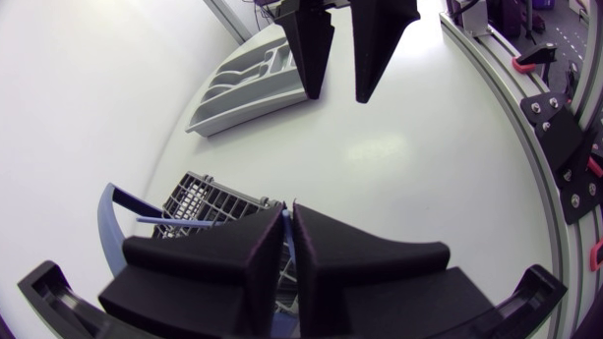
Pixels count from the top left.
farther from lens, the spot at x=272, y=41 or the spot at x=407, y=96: the spot at x=272, y=41
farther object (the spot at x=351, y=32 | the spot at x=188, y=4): the spot at x=188, y=4
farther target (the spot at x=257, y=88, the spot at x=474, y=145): the spot at x=257, y=88
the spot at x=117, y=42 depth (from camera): 0.50 metres
